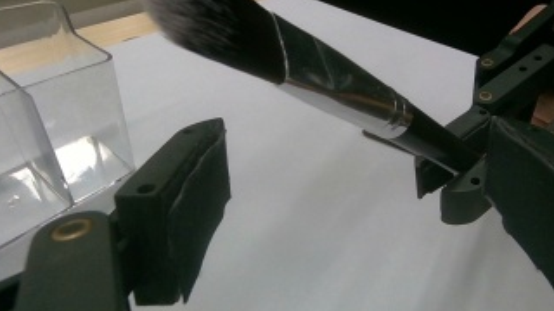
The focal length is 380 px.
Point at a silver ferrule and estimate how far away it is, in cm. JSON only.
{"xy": [326, 80], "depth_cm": 6.8}
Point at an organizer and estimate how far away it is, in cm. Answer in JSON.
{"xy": [44, 147], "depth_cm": 18.9}
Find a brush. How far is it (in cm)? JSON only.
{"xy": [208, 18], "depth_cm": 4.8}
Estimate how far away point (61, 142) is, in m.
0.196
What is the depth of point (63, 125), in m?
0.193
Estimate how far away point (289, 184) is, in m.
0.259
